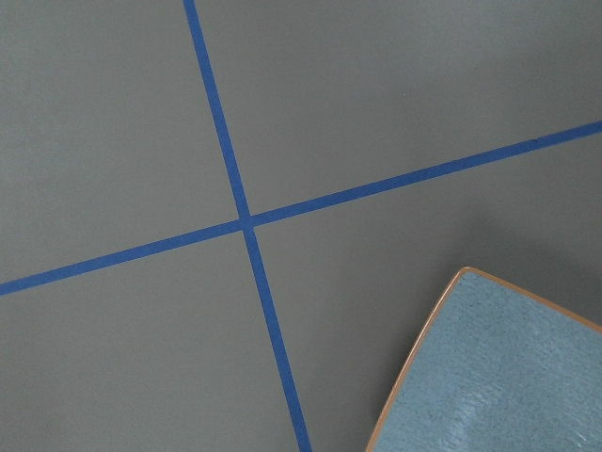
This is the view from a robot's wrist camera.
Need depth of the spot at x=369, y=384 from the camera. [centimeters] Looks like 37.0 cm.
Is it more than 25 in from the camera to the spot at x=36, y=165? nope
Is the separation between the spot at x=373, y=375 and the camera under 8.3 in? nope
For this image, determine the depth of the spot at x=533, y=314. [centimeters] 31.9 cm.
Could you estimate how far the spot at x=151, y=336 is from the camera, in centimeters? Its depth is about 37.6 cm.
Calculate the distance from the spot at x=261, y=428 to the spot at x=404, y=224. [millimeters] They're about 213 mm apart.
